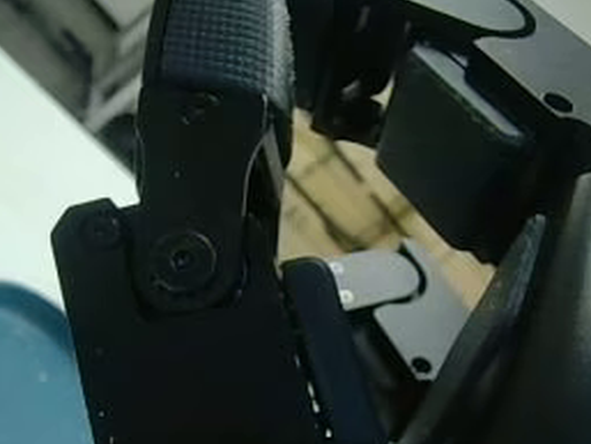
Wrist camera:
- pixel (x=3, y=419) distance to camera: 8.4 in.
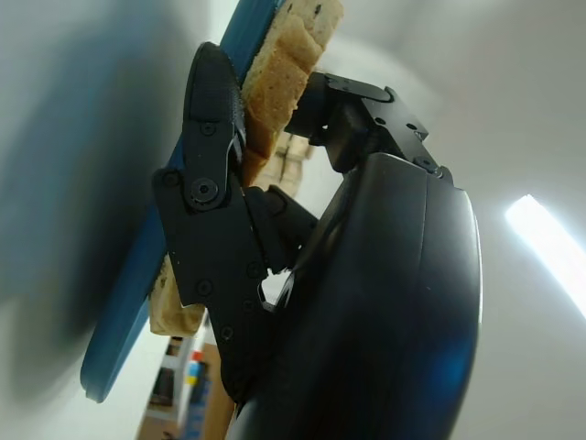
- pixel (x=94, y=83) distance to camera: 3.4 in.
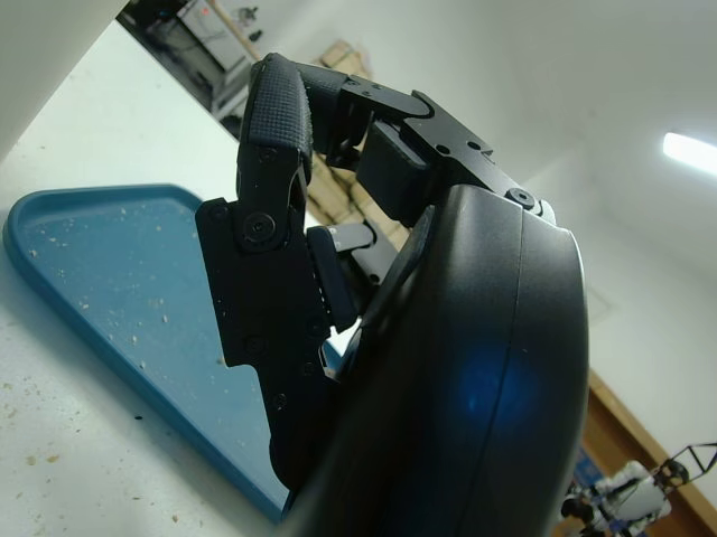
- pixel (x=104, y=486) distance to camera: 4.5 in.
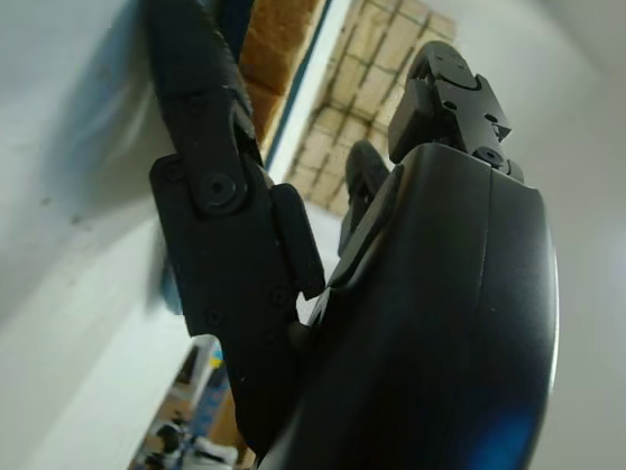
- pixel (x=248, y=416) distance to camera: 2.9 in.
